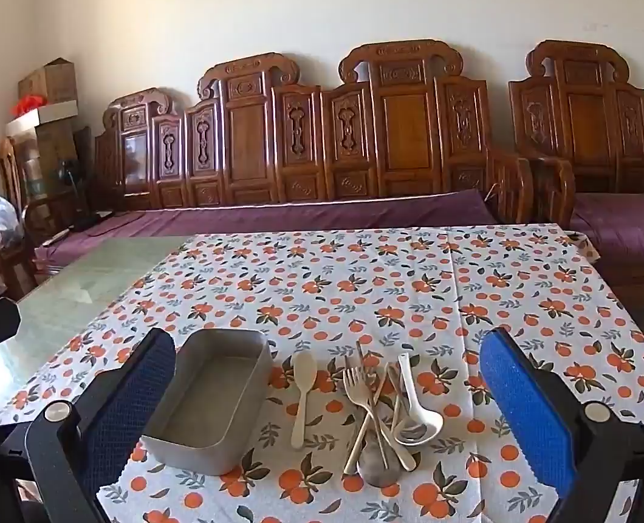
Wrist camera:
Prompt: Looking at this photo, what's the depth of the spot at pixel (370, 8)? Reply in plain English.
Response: Seen from the camera, the spot at pixel (370, 8) lies at a depth of 1.32 metres.

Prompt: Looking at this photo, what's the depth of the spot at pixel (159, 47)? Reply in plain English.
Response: Seen from the camera, the spot at pixel (159, 47) lies at a depth of 1.59 metres.

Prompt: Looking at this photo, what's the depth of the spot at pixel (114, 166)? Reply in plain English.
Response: Seen from the camera, the spot at pixel (114, 166) lies at a depth of 1.87 metres.

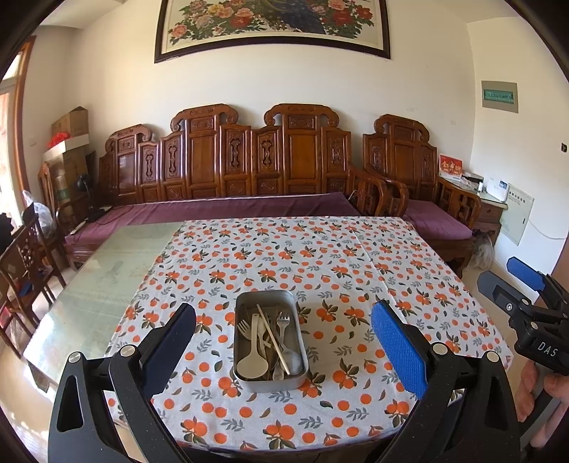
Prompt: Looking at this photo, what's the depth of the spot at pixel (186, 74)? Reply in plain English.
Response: Seen from the camera, the spot at pixel (186, 74) lies at a depth of 1.14 metres.

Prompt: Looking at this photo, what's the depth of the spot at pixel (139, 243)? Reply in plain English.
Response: Seen from the camera, the spot at pixel (139, 243) lies at a depth of 0.73 metres.

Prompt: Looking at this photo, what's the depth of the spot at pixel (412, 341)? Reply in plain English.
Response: Seen from the camera, the spot at pixel (412, 341) lies at a depth of 0.07 metres.

